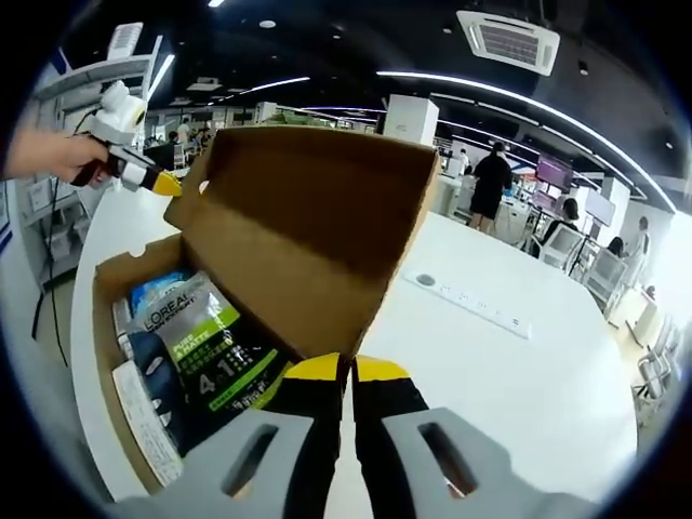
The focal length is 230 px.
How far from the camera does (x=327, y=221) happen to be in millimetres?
181

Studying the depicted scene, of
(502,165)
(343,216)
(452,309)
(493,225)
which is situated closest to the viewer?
(343,216)

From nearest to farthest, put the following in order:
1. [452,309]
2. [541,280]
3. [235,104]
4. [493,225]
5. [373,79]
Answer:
[452,309] → [541,280] → [493,225] → [373,79] → [235,104]

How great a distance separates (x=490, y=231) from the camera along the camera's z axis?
2.447 m

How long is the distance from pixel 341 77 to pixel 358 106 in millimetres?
1334

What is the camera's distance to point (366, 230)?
6.51 inches

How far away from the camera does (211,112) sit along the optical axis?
188.72 inches

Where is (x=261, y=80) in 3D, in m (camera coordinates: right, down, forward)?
(-2.180, -4.477, 4.240)

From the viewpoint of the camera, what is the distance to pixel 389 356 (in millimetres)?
264

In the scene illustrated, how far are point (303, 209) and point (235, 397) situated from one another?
162 mm

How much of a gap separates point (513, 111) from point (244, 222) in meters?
5.587

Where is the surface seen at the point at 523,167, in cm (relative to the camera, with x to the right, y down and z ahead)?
(468.5, -234.4, 432.5)

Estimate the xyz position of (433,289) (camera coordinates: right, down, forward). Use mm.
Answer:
(167, 65, 414)

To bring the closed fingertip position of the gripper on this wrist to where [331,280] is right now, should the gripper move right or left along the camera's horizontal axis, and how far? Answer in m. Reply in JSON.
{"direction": "left", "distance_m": 0.022}

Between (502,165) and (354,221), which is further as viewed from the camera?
(502,165)

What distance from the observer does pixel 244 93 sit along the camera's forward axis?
4.845 m

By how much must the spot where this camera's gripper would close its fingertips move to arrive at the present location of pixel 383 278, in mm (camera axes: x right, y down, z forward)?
(14, -40, 26)

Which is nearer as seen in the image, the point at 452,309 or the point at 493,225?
the point at 452,309

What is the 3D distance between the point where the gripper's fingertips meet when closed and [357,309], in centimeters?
3.1

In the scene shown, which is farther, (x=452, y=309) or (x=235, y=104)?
(x=235, y=104)

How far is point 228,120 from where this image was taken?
5.207m

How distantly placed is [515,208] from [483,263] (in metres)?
2.520

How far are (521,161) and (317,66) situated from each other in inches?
223.95

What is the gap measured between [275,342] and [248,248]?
0.095m

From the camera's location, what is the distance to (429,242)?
628 millimetres

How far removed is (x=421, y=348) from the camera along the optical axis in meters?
0.279

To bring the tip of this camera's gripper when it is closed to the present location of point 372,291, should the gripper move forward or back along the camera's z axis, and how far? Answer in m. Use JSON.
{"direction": "forward", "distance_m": 0.026}
